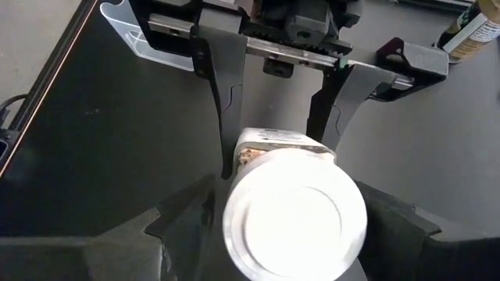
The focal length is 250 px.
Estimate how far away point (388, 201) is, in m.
0.08
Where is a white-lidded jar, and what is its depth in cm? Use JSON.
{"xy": [294, 221], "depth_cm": 7.0}
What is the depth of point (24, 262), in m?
0.04
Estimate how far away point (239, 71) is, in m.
0.13
